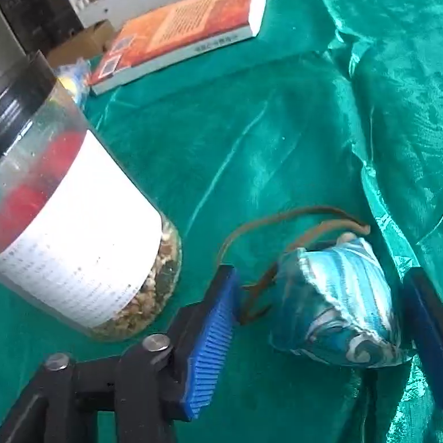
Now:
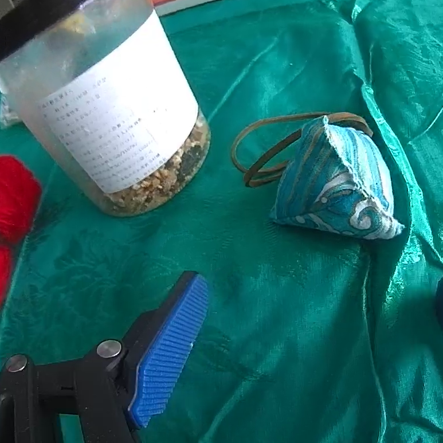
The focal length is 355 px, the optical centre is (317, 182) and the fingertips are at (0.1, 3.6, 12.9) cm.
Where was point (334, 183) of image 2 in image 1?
[321, 321]
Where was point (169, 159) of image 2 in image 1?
[142, 284]
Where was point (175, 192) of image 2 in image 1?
[156, 314]
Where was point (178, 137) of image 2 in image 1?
[147, 260]
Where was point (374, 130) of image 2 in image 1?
[375, 232]
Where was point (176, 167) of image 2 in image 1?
[151, 289]
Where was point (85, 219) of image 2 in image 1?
[77, 344]
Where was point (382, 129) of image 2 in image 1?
[384, 230]
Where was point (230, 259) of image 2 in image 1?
[225, 386]
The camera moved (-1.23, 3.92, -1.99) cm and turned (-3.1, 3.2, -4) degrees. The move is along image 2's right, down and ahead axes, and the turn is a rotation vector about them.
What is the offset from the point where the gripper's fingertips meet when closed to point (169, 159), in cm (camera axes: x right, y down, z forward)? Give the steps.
Match in image 1: (142, 284)
Lens distortion: too large to triangulate
Depth by eye: about 15.8 cm
Right of the camera: about -7.0 cm
Down from the camera: about -1.1 cm
Offset = (right, down, depth) - fingertips = (-7.0, -1.1, 15.8) - (0.1, 3.6, 12.9) = (-7.1, -4.7, 2.9) cm
Would closing now pinch that exact spot? no
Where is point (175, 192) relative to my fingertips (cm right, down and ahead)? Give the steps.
Match in image 1: (156, 314)
Lens distortion: too large to triangulate
Depth by eye: about 16.8 cm
Right of the camera: about -7.1 cm
Down from the camera: about 0.5 cm
Offset = (right, down, depth) - fingertips = (-7.1, 0.5, 16.8) - (0.1, 3.6, 12.9) = (-7.2, -3.1, 3.9) cm
Would closing now pinch that exact spot? no
